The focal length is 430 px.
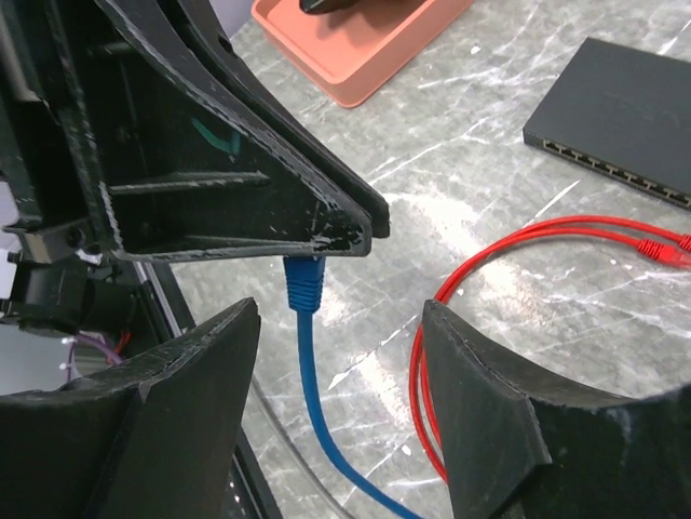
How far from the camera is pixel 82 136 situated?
12.2 centimetres

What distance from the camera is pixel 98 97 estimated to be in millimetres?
121

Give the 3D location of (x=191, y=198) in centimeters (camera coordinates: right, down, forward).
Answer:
(-5.3, -1.9, 14.0)

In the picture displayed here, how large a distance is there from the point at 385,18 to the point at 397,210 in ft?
0.765

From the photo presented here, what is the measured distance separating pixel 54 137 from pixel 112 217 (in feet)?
0.095

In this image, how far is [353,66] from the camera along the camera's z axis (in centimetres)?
45.3

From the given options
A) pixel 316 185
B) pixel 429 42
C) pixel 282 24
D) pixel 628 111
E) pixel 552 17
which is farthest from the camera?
pixel 282 24

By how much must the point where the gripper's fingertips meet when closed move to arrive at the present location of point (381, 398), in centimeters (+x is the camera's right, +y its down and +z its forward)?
(3.1, 10.7, 22.9)

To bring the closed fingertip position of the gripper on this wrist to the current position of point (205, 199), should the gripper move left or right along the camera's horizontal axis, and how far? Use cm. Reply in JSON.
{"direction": "left", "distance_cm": 4.3}

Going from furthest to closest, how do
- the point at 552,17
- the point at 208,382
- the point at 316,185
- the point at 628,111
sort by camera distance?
1. the point at 552,17
2. the point at 628,111
3. the point at 316,185
4. the point at 208,382

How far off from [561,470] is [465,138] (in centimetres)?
40.0

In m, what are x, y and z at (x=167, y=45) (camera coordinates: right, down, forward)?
(-0.051, -0.058, 0.116)

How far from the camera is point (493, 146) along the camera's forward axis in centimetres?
40.3

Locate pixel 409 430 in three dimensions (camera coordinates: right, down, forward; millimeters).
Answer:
(48, 148, 361)

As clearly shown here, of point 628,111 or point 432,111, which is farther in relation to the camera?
point 432,111

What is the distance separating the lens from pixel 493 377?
0.081 meters

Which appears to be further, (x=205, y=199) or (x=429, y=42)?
(x=429, y=42)

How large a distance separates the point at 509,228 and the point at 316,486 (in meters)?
0.287

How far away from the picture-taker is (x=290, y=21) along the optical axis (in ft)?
1.817

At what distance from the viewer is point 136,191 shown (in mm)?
131

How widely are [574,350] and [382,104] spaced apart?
0.315 meters

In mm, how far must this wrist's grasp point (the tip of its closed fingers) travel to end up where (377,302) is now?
261

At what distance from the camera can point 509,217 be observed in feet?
1.239

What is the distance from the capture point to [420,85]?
1.503 ft

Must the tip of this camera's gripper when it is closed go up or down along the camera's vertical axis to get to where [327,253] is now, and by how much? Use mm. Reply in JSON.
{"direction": "up", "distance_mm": 20}

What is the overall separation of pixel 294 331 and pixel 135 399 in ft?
1.226

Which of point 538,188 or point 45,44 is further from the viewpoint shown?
point 538,188
